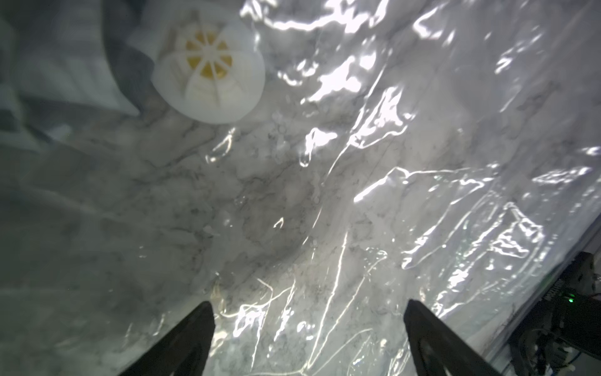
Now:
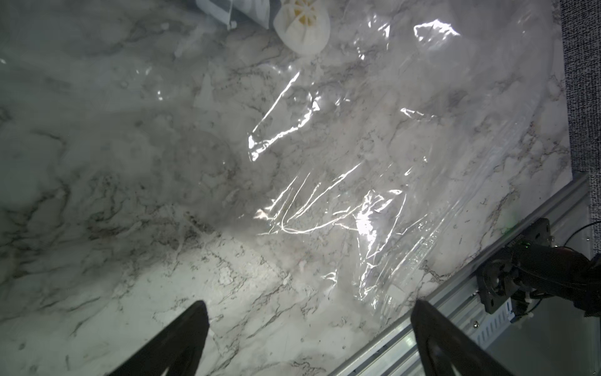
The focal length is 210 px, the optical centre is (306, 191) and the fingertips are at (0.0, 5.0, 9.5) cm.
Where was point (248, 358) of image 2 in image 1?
out of view
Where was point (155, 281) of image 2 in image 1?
out of view
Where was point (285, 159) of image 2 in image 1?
[240, 288]
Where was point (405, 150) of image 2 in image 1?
[416, 221]
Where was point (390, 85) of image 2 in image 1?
[391, 139]
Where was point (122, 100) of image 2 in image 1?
out of view
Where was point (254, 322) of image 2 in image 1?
out of view
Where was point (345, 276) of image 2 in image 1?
out of view
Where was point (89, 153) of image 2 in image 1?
out of view
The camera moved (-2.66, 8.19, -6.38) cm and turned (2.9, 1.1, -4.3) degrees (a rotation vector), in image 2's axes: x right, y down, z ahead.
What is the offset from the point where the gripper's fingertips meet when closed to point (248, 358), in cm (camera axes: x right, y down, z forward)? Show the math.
In image 1: out of view, so can't triangulate
Depth ~ 17.9 cm
Right of the camera ~ -5.1 cm
Down from the camera ~ 13.4 cm
From the fingertips = (right, down, depth) - fingertips = (-5.1, 13.4, 17.9) - (0.0, 5.0, 9.5) = (-5.1, 8.4, 8.4) cm
Between the fingers? no
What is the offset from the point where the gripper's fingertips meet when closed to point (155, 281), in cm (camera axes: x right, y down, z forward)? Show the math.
In image 1: out of view, so can't triangulate
Depth ~ 14.9 cm
Right of the camera ~ -10.8 cm
Down from the camera ~ 6.0 cm
From the fingertips = (right, down, depth) - fingertips = (-10.8, 6.0, 14.9) - (0.0, 5.0, 9.5) = (-10.8, 1.0, 5.4) cm
Between the fingers? no
